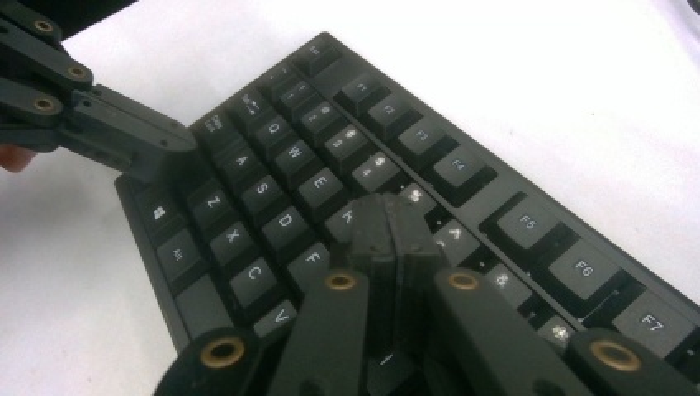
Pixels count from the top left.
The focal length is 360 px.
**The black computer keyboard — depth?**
14.4 cm, roughly.

